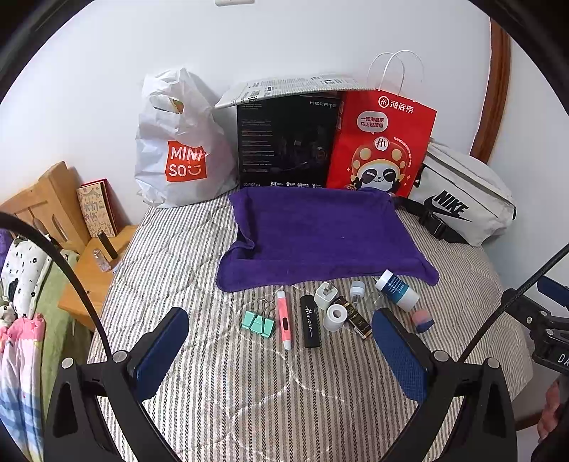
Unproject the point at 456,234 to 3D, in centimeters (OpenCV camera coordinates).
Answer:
(44.2, -3.2, 42.1)

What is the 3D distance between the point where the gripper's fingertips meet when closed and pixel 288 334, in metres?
0.162

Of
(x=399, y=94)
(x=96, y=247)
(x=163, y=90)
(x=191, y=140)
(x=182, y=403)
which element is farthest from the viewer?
(x=96, y=247)

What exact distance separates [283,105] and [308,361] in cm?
44.5

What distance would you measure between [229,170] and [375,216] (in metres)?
0.348

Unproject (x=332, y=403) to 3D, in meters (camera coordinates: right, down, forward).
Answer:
(0.064, 0.195, 0.216)

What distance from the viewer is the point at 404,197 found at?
510mm

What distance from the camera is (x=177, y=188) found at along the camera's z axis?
0.412 m

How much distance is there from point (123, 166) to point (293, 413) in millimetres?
755

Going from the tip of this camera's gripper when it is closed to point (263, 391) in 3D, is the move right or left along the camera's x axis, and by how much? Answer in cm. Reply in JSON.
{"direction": "left", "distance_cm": 2.2}

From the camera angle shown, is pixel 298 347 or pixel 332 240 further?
pixel 332 240

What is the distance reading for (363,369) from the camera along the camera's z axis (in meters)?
0.246

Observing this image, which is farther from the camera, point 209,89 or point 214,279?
point 209,89

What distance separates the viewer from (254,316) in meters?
0.285

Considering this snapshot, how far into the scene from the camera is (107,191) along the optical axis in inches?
22.39

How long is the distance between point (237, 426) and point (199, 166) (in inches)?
16.70

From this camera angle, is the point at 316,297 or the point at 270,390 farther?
the point at 316,297

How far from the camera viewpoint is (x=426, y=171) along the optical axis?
0.442 meters

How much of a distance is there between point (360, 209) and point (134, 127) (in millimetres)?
650

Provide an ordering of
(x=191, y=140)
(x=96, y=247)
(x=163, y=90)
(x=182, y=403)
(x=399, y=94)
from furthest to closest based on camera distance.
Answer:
(x=96, y=247) → (x=399, y=94) → (x=191, y=140) → (x=163, y=90) → (x=182, y=403)

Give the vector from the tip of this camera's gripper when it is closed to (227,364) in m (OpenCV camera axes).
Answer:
(-0.069, 0.118, 0.117)

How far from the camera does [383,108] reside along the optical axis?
35.0 cm

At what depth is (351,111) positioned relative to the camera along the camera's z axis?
0.359 m

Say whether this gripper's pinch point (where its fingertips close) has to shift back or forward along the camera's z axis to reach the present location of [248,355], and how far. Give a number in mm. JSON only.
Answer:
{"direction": "forward", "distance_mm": 129}

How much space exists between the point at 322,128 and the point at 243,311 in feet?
1.257

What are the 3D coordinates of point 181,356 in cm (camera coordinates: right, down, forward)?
(-13.6, 14.9, 24.8)

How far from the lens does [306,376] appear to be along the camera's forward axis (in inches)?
9.53
